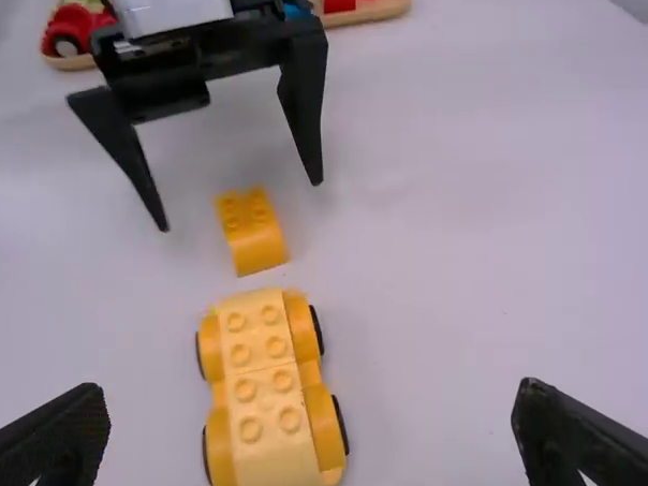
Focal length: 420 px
1. How far are the fingers' ends from the yellow studded plastic block at (246, 214)? Give it in inches.
7.0 inches
